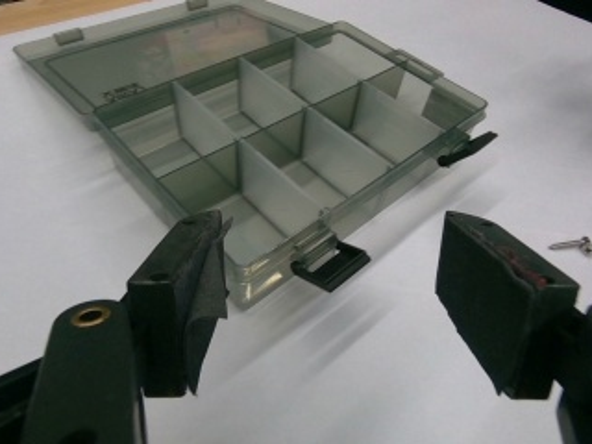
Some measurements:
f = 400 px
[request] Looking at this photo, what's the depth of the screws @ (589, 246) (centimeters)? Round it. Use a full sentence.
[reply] Measured from the camera, the screws @ (589, 246) is 24 cm away.
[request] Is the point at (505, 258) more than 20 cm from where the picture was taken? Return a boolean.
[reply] False
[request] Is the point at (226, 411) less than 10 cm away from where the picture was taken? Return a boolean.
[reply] False
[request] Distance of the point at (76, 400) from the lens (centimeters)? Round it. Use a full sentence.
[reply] The point at (76, 400) lies at roughly 5 cm from the camera.
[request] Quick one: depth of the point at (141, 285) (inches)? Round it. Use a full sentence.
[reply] From the viewpoint of this photo, the point at (141, 285) is 3 in away.
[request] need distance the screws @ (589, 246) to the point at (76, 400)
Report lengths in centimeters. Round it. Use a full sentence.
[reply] Measured point to point, the screws @ (589, 246) and the point at (76, 400) are 28 cm apart.
